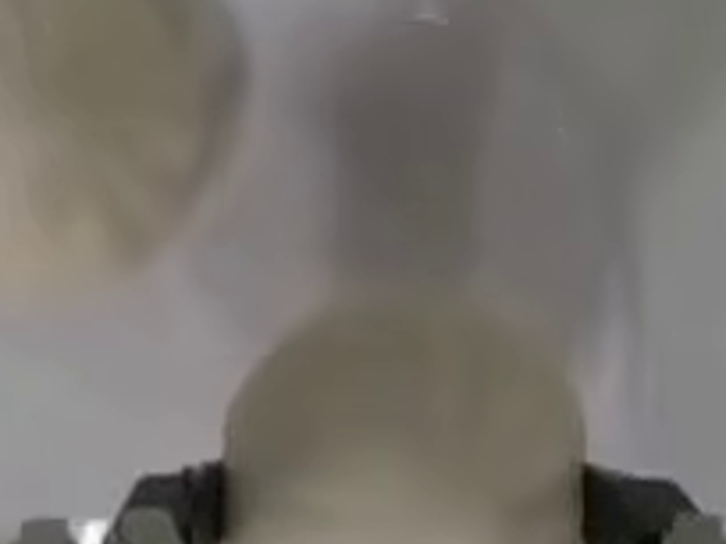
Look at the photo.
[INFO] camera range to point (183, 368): 29.5cm.
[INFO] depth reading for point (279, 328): 30.1cm.
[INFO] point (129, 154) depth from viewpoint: 28.2cm.
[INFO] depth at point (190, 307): 29.4cm.
